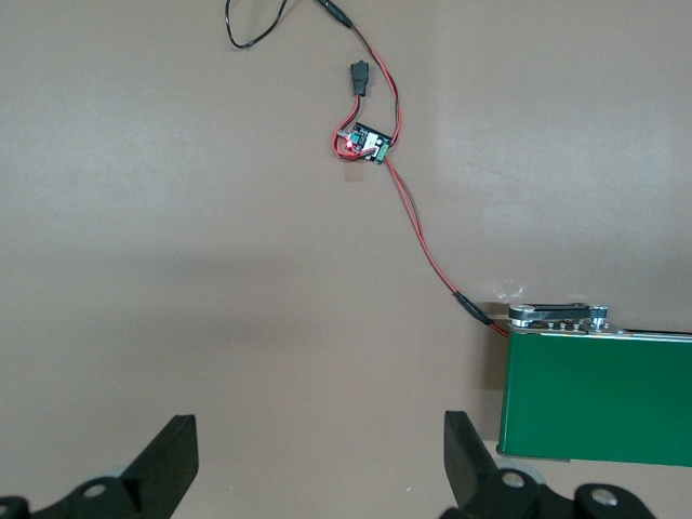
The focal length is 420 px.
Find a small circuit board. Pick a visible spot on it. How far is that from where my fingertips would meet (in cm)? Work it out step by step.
Where the fingertips would meet: pixel (323, 422), depth ~ 16.4 cm
Small circuit board: pixel (363, 140), depth ~ 50.5 cm
Ahead = object depth - fingertip depth = 50.5 - 16.4 = 34.1 cm
Right of the fingertips ~ 2.8 cm
Down from the fingertips ~ -21.2 cm
Distance = sqrt(ahead**2 + right**2 + down**2) = sqrt(34.1**2 + 2.8**2 + (-21.2)**2) = 40.3 cm
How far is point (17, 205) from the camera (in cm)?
54.8
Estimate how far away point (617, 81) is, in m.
0.49
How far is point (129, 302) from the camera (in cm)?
55.9
